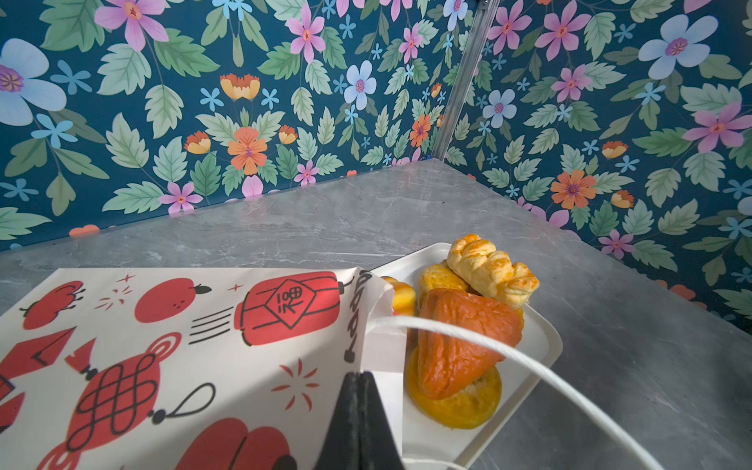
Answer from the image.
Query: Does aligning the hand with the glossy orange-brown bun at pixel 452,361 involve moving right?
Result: yes
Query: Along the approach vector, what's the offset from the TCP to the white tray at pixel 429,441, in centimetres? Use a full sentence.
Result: Measured along the approach axis, the fingertips are short of the white tray at pixel 429,441 by 8 cm.
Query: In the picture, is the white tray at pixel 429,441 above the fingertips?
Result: No.
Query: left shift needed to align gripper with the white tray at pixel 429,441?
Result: no
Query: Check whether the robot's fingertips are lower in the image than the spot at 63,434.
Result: No.
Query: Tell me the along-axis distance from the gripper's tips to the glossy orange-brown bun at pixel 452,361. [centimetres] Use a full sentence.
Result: Looking down the gripper's axis, the fingertips are behind the glossy orange-brown bun at pixel 452,361 by 10 cm.
